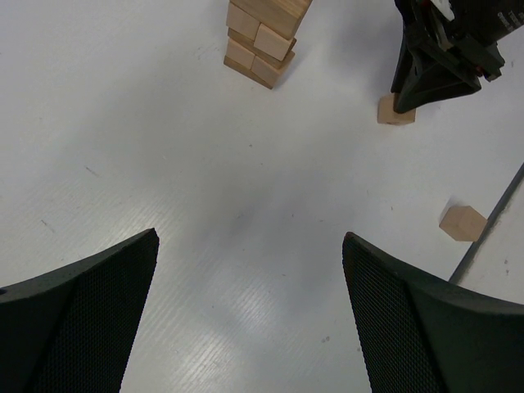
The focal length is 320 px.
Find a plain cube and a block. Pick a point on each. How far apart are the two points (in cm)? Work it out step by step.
Plain cube: pixel (237, 52), depth ≈ 31.6 cm
Block: pixel (463, 223), depth ≈ 36.0 cm
Offset across the image ≈ 30.5 cm
Depth offset = 36.0 − 31.6 = 4.4 cm
Total distance = √(offset across the image² + depth offset²) = √(30.5² + 4.4²) = 30.8 cm
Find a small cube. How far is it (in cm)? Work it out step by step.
Position in the image: (270, 42)
Opposite edges: (256, 35), (288, 51)
Apparent size = √((288 − 256)² + (51 − 35)²) = 36 px
Actual size ≈ 3.1 cm
Distance from the camera = focal length × actual size / apparent size = 320 × 3.1 / 36 = 27.6 cm
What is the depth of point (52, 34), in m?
0.317
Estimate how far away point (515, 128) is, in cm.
41.9
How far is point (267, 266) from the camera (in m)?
0.338
